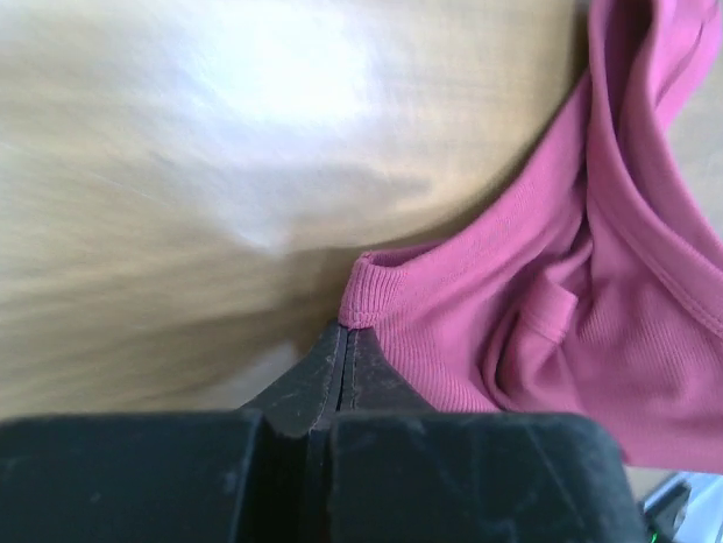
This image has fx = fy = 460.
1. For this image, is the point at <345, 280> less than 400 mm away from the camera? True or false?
true
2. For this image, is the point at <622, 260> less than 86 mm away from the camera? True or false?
false
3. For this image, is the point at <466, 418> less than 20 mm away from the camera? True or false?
false
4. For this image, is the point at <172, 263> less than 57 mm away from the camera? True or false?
false
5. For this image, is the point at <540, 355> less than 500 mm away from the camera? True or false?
true
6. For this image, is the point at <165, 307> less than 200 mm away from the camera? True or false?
true
